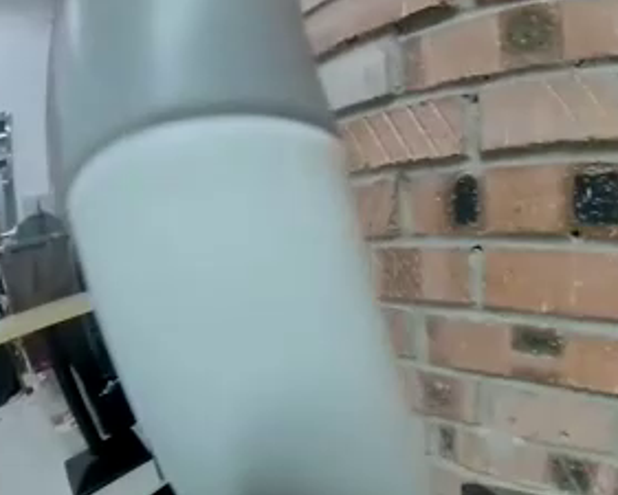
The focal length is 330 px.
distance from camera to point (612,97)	0.145 meters.
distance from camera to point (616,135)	0.145 meters.
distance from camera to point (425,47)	0.245 meters.
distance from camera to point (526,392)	0.204 meters.
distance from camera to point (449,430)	0.269 meters.
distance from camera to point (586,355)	0.166 meters.
